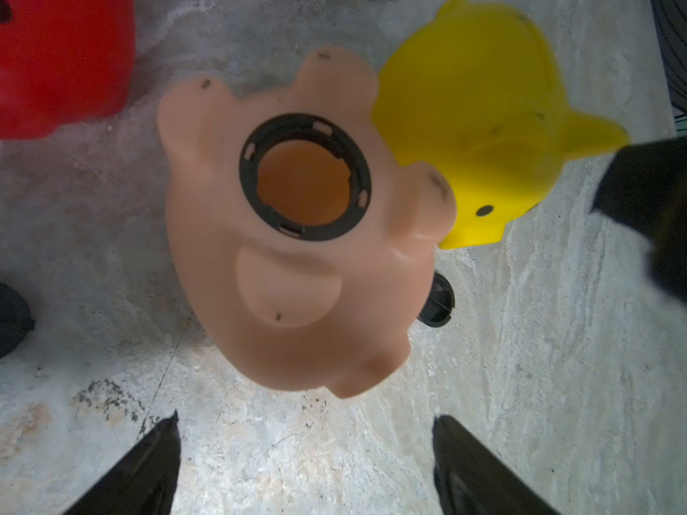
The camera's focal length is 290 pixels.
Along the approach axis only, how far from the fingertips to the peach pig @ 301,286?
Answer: approximately 15 mm
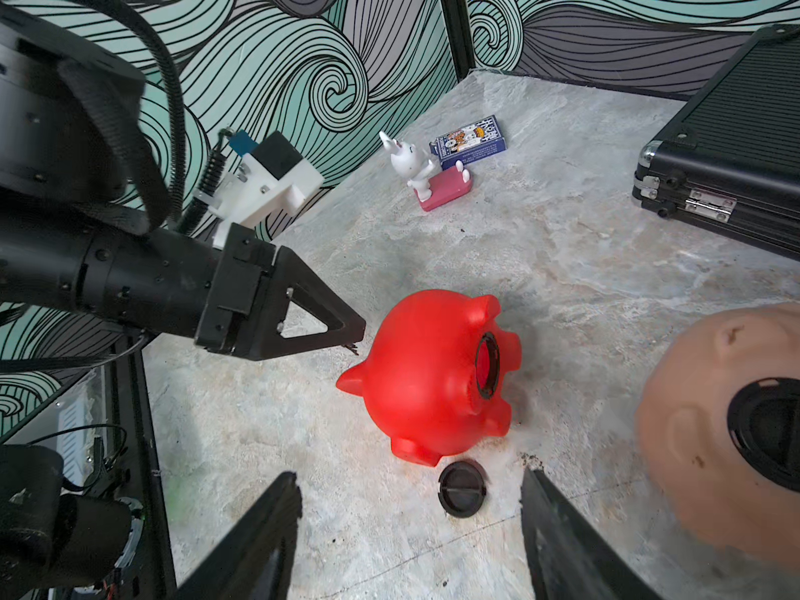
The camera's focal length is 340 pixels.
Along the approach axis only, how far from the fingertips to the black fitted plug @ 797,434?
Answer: approximately 43 mm
